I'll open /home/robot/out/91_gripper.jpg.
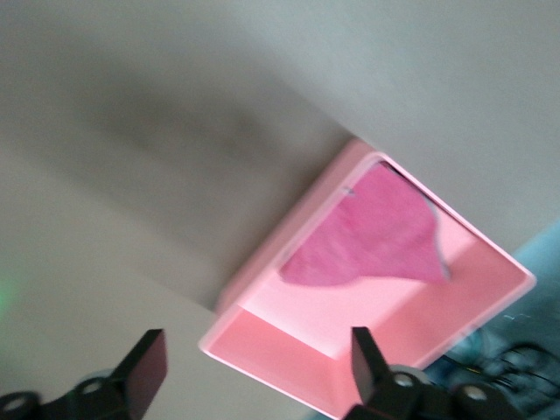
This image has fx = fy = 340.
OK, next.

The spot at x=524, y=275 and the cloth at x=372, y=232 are 7 in apart.
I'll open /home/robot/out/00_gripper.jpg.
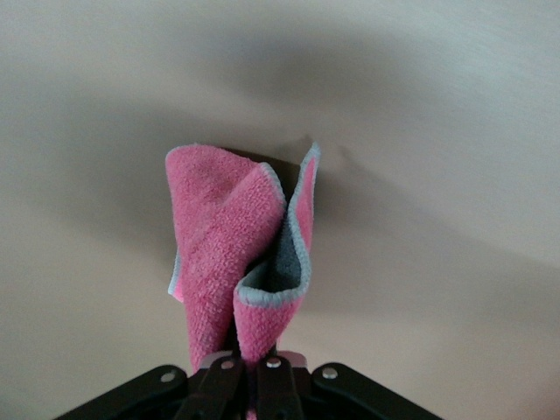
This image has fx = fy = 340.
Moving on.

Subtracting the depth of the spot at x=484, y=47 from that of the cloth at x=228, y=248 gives -1 in.
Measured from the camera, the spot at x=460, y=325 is 10 in away.
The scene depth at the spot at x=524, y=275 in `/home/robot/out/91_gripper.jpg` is 15 in.
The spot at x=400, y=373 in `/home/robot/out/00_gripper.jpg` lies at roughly 12 in from the camera.
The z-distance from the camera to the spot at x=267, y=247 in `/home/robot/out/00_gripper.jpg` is 7 in.
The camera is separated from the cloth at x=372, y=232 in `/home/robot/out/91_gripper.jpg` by 17 in.
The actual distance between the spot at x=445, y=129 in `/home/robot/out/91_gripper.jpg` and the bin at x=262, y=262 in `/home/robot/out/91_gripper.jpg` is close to 11 in.
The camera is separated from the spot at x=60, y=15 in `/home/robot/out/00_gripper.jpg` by 9 in.
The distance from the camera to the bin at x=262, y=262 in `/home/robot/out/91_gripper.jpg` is 16 in.
